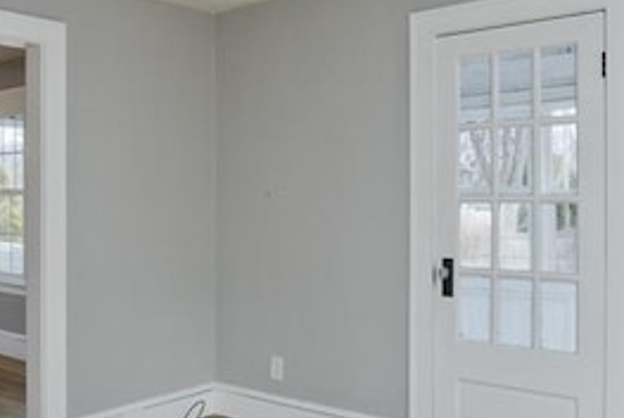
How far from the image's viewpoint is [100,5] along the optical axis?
4.17 m

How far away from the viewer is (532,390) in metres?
3.60

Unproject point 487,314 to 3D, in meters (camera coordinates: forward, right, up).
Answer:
(3.75, 0.85, -0.52)

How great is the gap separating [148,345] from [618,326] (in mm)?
2562

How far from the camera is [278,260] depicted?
4554 millimetres

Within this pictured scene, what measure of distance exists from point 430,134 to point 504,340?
3.56 ft

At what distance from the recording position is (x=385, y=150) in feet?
13.5

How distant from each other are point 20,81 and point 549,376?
5137mm

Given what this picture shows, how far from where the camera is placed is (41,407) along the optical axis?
12.7 ft

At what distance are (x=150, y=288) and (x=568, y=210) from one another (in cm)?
238

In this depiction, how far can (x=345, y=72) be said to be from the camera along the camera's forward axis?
4254 mm

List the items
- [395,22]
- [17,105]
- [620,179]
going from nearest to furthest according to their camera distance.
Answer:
[620,179] → [395,22] → [17,105]

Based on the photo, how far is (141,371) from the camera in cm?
440

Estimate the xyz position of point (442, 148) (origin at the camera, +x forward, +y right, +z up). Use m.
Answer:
(3.88, 0.65, 0.31)

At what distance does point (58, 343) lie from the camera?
3922 mm

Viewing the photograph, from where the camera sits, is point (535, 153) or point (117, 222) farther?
point (117, 222)

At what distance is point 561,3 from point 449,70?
613 mm

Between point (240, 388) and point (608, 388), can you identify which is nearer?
point (608, 388)

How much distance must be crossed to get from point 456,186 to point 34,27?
2.30 m

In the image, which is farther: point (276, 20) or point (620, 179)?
point (276, 20)

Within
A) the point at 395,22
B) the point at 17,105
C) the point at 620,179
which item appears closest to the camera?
the point at 620,179

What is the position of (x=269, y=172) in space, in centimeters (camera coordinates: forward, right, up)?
(458, -27, 22)

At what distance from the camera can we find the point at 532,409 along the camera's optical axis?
3.60 metres
